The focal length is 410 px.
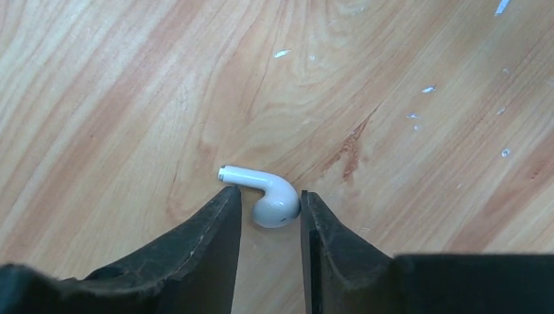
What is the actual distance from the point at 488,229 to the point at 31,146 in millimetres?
175

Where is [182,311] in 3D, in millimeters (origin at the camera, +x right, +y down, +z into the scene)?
(-17, 27, 72)

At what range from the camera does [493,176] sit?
15.4cm

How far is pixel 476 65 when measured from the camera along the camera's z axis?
14.2 cm

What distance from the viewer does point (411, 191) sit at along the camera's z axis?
154mm

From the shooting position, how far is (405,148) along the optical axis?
15.0cm

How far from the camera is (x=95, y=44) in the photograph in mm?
136

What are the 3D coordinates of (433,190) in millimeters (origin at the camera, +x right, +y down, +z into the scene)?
(60, 13, 155)

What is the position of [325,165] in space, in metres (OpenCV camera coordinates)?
(0.018, 0.003, 0.150)

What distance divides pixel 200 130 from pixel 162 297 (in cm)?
9.0

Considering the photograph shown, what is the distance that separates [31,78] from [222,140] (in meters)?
0.068

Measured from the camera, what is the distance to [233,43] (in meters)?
0.138

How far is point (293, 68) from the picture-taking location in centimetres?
14.0

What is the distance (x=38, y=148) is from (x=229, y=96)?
7.1cm

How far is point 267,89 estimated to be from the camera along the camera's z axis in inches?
5.60

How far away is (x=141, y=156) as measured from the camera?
14.7 cm

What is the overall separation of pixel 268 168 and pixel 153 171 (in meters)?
0.042
